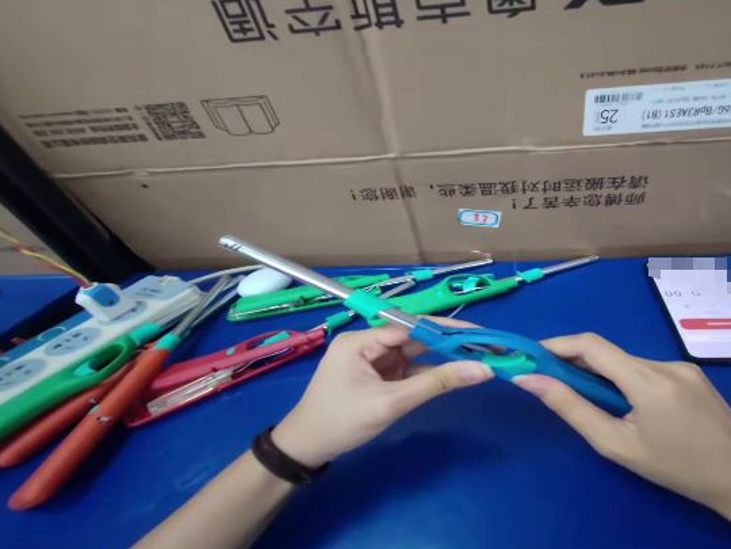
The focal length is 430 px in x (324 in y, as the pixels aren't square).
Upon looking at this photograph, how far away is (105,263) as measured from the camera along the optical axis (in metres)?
0.61

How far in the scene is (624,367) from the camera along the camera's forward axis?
183 mm

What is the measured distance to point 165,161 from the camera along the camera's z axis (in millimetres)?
473

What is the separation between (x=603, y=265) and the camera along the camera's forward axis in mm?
417

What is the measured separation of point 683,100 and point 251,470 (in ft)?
1.41

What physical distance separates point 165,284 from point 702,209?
1.842 feet

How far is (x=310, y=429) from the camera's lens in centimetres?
24.3

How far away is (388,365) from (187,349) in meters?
0.24

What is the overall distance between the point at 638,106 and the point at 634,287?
0.22 meters

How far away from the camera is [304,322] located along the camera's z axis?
18.79 inches

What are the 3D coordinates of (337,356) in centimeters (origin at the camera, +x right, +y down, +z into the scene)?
(-1.2, 5.9, 25.1)

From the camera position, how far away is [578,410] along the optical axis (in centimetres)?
19.5

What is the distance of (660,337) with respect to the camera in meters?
0.32

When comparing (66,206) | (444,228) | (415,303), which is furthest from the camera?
(66,206)

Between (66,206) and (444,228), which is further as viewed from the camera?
(66,206)

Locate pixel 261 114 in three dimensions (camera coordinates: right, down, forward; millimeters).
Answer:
(-84, -182, 398)

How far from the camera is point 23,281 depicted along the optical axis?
2.346 feet

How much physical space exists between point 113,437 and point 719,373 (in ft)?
1.48

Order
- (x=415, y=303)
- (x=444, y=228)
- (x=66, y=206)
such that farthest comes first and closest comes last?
1. (x=66, y=206)
2. (x=444, y=228)
3. (x=415, y=303)

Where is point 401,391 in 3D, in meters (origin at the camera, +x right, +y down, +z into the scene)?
(0.021, 0.078, 0.228)

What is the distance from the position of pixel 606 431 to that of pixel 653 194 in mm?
305

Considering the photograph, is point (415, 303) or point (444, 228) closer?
point (415, 303)
